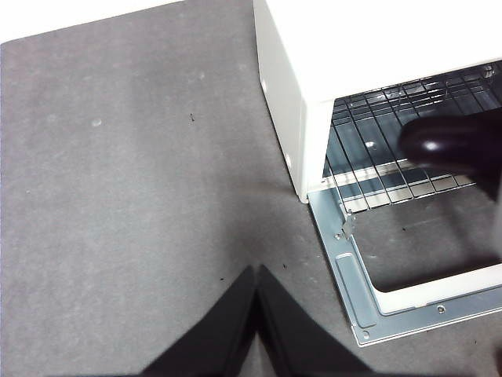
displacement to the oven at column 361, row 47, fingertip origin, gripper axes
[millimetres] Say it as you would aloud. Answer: Right: seventy-nine millimetres / up: seventy-six millimetres / forward: one hundred ninety-two millimetres
